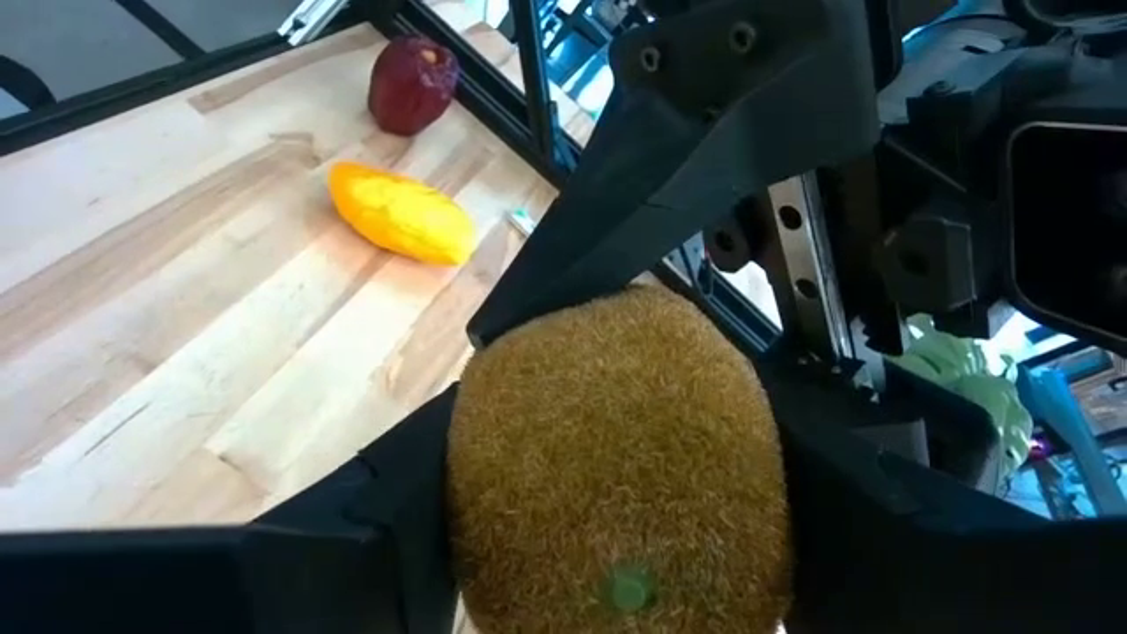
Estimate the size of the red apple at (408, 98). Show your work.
Actual size ≈ 8.2 cm
Opposite edges: (399, 134), (424, 37)
Size in pixels = √((424 − 399)² + (134 − 37)²) = 100 px
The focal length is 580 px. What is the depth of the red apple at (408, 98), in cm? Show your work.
Distance = focal length × actual size / size in pixels = 580 × 8.2 / 100 = 47.6 cm
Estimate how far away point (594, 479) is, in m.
0.071
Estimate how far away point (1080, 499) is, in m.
2.694
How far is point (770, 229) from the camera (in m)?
0.143
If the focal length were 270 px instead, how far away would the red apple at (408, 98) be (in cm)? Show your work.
Distance = focal length × actual size / size in pixels = 270 × 8.2 / 100 = 22.1 cm
